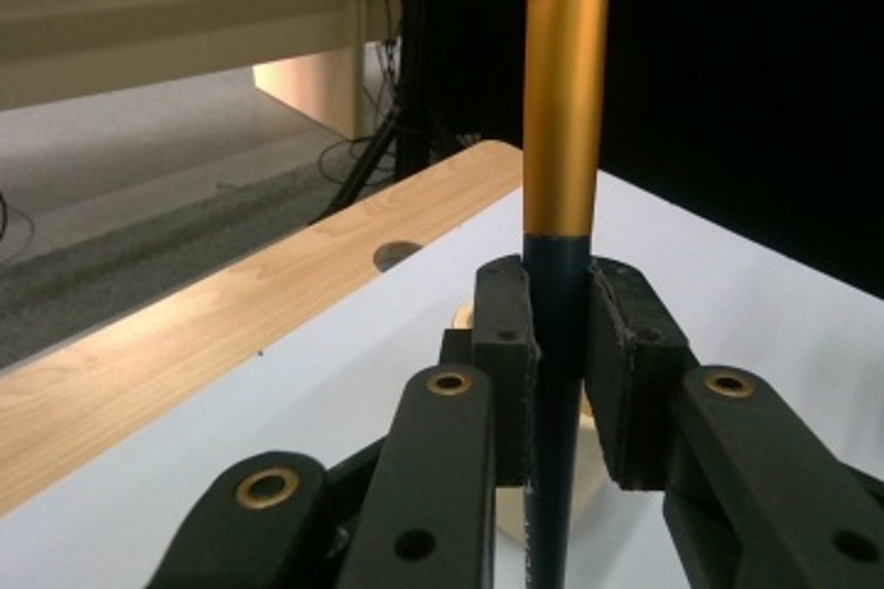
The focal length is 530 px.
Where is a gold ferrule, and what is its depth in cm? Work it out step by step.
Location: (568, 197)
Edges: (524, 117), (600, 119)
Size in pixels = √((600 - 524)² + (119 - 117)²) = 76 px
Physical size ≈ 1.3 cm
Depth = focal length · physical size / size in pixels = 530 · 1.3 / 76 = 9.1 cm
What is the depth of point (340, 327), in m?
0.352
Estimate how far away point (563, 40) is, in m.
0.087
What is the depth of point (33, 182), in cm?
142.5
